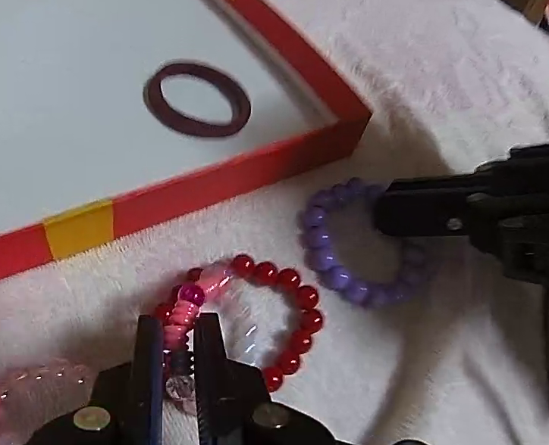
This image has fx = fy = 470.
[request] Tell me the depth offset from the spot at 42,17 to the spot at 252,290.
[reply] -6.3cm.
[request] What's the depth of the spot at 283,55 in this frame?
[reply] 24.9cm.
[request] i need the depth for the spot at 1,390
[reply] 13.3cm.
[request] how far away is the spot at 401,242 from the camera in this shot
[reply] 20.7cm.
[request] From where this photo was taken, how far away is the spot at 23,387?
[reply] 13.6cm.
